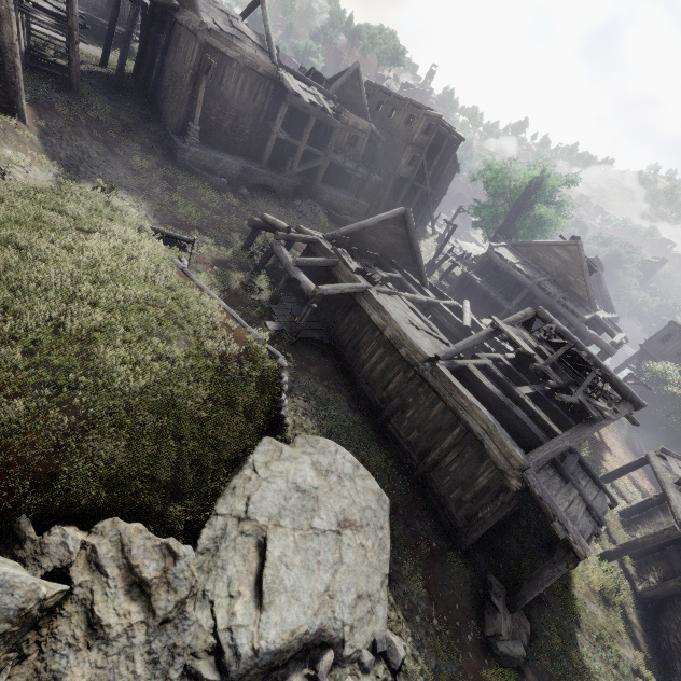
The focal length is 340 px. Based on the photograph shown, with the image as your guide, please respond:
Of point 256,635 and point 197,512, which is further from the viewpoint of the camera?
point 197,512

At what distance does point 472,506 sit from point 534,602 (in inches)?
155

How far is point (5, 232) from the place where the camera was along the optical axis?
7297 millimetres

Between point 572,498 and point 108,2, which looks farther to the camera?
point 108,2

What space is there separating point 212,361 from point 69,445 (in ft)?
10.1

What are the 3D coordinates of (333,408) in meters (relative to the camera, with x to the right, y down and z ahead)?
(-0.27, 2.67, 13.52)

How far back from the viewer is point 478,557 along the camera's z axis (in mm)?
11783

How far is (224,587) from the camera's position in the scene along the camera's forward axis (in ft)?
23.2

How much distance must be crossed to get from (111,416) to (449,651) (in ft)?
33.0

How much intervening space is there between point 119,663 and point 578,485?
41.4 ft

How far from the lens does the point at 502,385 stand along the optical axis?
49.7 feet

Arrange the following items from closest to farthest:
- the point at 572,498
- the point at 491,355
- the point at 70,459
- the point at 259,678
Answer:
the point at 70,459, the point at 259,678, the point at 572,498, the point at 491,355

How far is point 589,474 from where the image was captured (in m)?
12.8

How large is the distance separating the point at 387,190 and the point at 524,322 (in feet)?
75.0

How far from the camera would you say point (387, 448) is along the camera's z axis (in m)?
13.3

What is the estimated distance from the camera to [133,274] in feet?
27.9

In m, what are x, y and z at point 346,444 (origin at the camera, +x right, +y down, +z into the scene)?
(0.22, 3.76, 12.51)

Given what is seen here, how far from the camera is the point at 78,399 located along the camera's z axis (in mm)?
6105

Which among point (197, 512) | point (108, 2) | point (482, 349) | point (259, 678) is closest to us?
point (259, 678)

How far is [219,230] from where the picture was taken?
63.0 feet

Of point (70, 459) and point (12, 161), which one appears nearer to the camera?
point (70, 459)

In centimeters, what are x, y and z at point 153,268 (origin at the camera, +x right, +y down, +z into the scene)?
(-484, -186, 893)

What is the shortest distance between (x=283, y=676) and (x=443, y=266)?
115 ft
